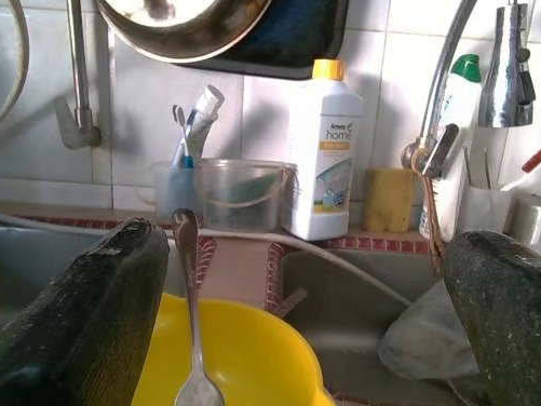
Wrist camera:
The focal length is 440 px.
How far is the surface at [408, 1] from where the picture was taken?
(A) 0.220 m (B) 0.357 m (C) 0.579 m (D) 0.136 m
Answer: (C)
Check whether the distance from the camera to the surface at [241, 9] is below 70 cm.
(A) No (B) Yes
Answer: (B)
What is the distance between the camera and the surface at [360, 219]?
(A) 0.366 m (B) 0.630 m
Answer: (B)
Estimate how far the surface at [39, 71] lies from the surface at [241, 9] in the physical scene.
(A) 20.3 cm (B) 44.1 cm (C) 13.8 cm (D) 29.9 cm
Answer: (D)
